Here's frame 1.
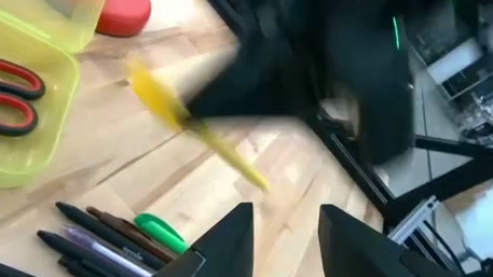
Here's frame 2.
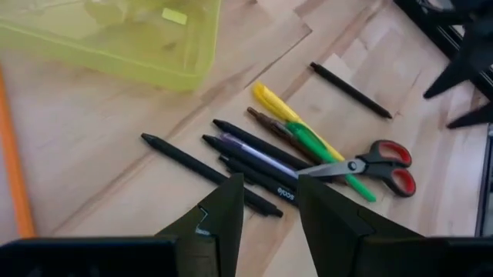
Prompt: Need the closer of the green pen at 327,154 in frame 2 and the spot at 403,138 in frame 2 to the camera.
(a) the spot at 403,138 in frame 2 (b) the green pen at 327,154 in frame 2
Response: b

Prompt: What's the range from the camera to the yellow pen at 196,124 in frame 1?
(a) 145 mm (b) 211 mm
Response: b

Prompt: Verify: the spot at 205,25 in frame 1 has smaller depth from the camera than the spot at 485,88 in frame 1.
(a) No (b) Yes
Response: b

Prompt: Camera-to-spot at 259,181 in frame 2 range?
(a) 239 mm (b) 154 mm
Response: a

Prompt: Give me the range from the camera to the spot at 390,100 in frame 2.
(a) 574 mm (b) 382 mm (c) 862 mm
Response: b

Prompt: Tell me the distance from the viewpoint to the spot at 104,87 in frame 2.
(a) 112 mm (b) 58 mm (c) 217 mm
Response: c

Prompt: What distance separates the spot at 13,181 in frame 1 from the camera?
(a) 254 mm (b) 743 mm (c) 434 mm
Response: a

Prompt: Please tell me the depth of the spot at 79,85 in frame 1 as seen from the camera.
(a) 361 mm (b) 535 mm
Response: a

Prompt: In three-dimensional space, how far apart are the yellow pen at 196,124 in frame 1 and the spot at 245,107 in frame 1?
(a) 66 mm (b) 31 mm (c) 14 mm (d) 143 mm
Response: b

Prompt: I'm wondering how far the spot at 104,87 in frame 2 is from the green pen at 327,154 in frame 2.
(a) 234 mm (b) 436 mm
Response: a

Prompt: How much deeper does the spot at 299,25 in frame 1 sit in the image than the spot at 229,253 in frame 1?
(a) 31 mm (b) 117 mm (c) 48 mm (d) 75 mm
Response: b

